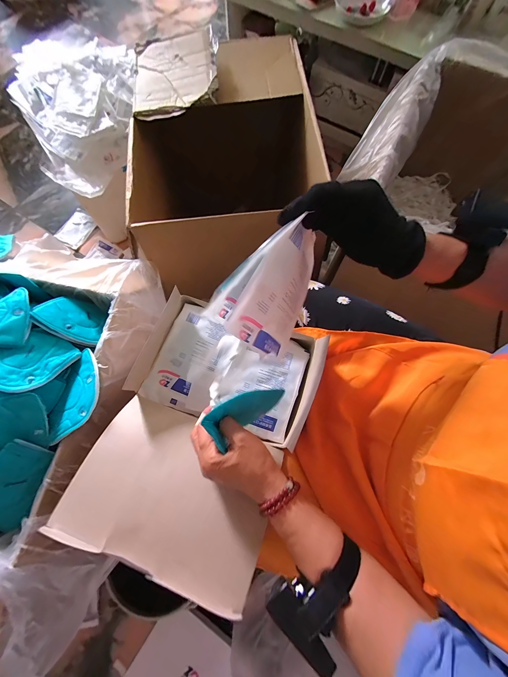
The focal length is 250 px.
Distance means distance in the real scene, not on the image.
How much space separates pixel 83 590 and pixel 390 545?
44.3cm

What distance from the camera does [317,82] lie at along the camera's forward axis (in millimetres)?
1049

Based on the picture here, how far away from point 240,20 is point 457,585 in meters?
1.632

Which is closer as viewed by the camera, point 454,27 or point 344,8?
point 344,8

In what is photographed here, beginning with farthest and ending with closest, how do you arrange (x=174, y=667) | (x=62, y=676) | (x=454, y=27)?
(x=454, y=27) → (x=62, y=676) → (x=174, y=667)

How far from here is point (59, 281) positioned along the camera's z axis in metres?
0.450

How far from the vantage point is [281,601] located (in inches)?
9.44

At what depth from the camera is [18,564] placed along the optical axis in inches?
12.78

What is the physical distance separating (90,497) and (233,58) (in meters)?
0.919

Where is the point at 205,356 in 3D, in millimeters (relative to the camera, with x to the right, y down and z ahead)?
(-88, 33, 453)

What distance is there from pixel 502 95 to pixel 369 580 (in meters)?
1.084

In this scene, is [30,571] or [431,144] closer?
[30,571]

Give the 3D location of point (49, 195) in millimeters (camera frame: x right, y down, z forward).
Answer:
(-913, -636, 1124)

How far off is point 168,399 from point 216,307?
225 mm

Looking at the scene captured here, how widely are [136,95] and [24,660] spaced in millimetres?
981

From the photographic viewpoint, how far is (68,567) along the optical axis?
0.351 meters

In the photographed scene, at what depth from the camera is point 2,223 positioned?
1.083 m

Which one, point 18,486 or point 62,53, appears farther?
point 62,53

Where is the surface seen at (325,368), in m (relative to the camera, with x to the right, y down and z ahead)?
(0.124, 0.051, 0.434)

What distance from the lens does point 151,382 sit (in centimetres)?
43.2

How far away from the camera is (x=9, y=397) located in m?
0.355

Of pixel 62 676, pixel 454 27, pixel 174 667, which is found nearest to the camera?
pixel 174 667

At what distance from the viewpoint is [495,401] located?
0.225 metres
